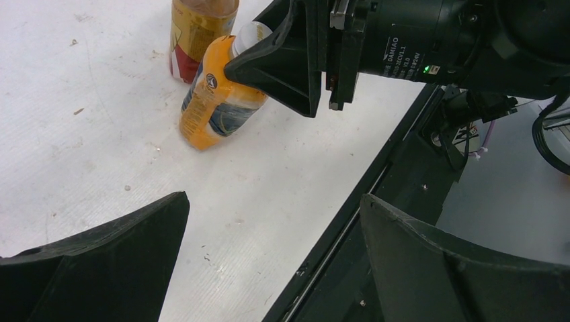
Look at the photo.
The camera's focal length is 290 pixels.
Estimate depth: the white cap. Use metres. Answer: 0.220 meters
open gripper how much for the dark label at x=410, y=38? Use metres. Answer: 0.021 meters
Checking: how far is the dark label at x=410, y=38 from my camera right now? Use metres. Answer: 0.153 meters
